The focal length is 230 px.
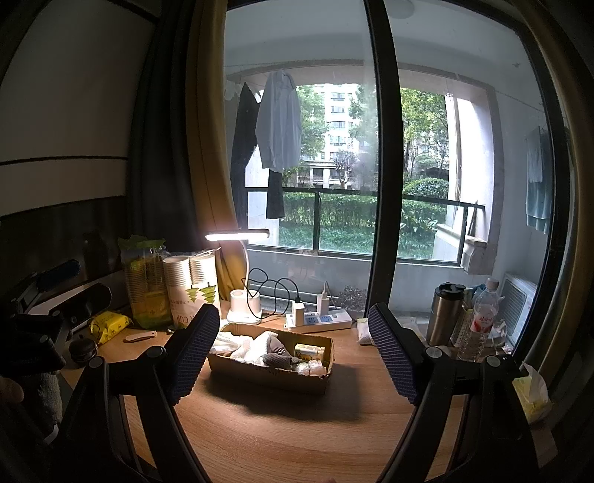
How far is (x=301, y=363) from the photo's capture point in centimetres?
43.7

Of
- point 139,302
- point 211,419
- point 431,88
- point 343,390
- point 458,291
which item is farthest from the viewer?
point 431,88

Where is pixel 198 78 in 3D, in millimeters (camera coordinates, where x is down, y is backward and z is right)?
(-488, -508, -280)

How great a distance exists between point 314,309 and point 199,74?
0.850 metres

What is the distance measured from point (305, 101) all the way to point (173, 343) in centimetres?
80.8

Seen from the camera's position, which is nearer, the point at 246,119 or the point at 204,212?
the point at 204,212

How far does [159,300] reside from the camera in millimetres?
553

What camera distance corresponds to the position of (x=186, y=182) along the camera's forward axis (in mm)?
627

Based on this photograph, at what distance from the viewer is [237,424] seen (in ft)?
0.993

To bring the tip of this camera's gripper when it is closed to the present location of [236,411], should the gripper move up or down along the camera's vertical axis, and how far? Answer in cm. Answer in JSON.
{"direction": "down", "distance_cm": 28.0}

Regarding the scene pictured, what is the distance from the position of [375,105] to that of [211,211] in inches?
24.93

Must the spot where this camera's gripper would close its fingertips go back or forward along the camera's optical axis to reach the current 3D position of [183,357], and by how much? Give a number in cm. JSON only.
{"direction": "back", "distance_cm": 5.7}

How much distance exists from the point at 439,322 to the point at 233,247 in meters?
0.631

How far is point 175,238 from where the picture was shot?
680 millimetres

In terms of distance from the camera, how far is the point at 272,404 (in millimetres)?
362

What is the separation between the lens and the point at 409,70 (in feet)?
1.947

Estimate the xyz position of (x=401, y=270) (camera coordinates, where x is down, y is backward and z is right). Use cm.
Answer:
(10.3, -78.2, 40.4)

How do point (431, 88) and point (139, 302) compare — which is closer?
point (139, 302)

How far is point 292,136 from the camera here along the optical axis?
0.712 m

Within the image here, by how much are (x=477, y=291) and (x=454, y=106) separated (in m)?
0.678

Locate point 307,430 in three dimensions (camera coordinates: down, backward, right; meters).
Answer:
(0.327, -0.300, 0.027)

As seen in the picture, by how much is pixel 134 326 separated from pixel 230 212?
0.458 metres

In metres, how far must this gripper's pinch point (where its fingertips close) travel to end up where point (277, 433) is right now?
0.336

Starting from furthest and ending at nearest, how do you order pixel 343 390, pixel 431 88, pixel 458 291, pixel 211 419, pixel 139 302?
1. pixel 431 88
2. pixel 139 302
3. pixel 458 291
4. pixel 343 390
5. pixel 211 419

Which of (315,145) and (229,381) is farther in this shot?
(315,145)

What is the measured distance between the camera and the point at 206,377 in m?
0.413

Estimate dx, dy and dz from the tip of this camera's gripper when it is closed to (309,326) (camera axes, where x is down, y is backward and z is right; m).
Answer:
(0.198, -0.482, 0.045)
